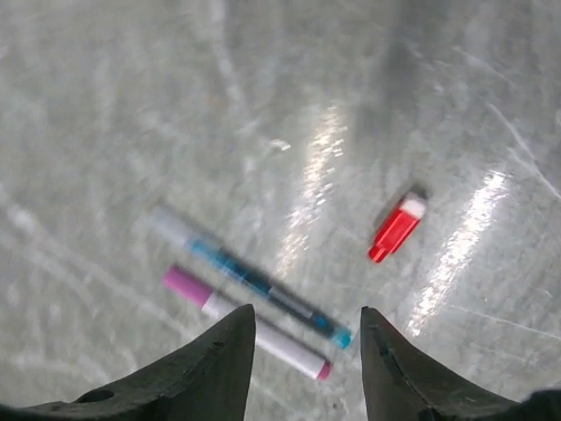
Which way do you tap the blue pen at (252, 279), right or left in this view, to open the gap between it and the red cap at (397, 227)?
1: left
2: right
1: left
If the gripper were directly over the red cap at (397, 227) but should be over the pink pen at (279, 343), which way should it shift to correct the error, left or right?
1: right
2: left
2: left
